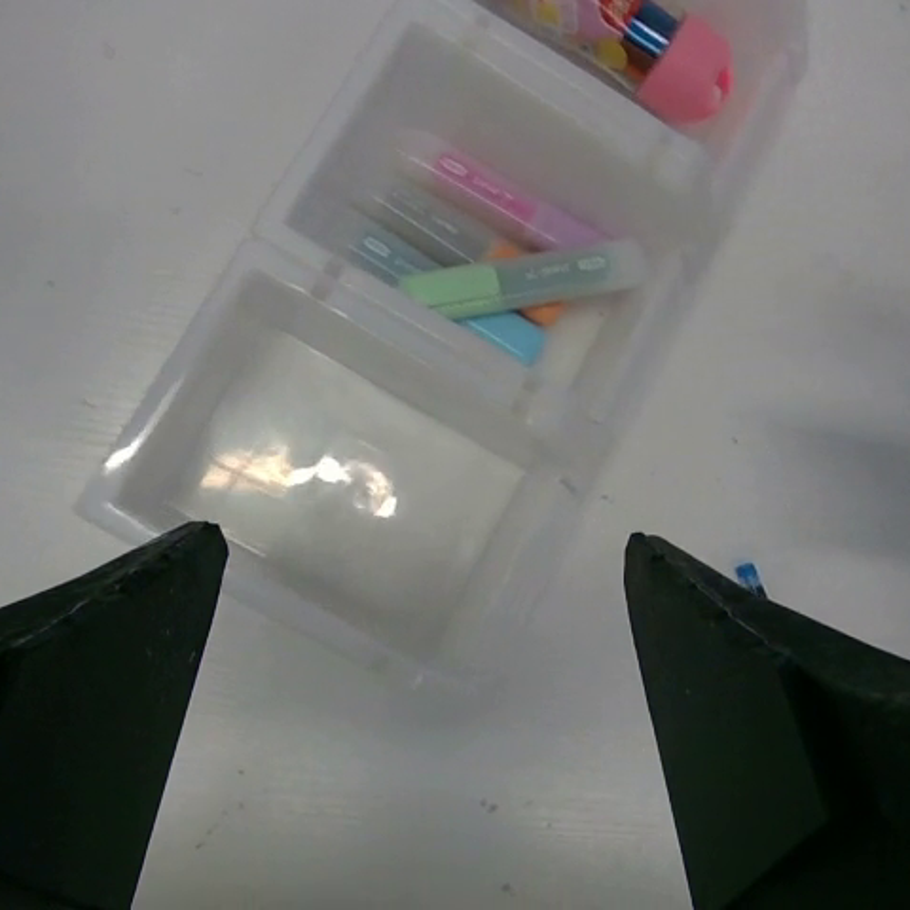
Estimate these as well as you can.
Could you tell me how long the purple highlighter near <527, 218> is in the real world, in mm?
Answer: Probably 97 mm.
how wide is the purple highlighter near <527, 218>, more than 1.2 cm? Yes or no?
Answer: yes
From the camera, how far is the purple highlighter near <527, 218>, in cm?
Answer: 35.7 cm.
